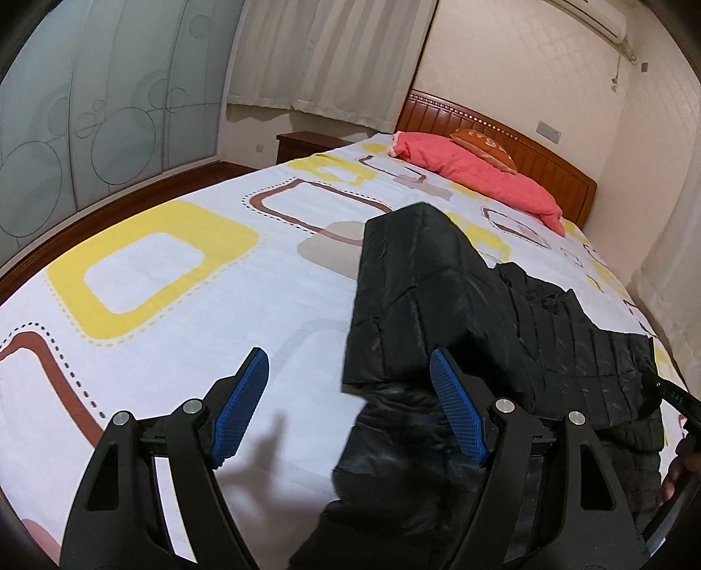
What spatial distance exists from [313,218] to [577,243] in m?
1.34

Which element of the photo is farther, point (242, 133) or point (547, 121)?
point (242, 133)

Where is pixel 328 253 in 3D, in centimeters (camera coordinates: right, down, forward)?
(-2.8, -4.1, 34.4)

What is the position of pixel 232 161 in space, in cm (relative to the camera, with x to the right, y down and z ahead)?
(-102.3, -107.4, 201.9)

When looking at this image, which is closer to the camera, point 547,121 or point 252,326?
point 252,326

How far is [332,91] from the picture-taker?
141.0 centimetres

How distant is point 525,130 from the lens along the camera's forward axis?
123.1 cm

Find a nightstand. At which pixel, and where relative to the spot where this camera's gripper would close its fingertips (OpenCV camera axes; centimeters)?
(302, 145), offset (-27.3, -83.8, 126.8)

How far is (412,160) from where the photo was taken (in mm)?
1095

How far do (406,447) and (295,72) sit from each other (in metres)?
2.08

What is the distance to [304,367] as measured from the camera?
0.679ft

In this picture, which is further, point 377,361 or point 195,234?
point 195,234

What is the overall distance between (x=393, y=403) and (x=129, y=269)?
0.974 ft

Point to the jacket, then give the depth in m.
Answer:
(460,307), 0.145 m

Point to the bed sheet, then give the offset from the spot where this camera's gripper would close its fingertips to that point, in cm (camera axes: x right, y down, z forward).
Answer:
(175, 351), offset (-14.0, 1.9, 5.0)

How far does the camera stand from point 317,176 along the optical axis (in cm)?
59.8

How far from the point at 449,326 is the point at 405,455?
83 millimetres

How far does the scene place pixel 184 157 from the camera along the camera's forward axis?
5.413ft

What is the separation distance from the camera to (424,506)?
114 mm

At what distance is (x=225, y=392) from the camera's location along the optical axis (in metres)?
0.08

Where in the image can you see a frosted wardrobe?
(88,132)
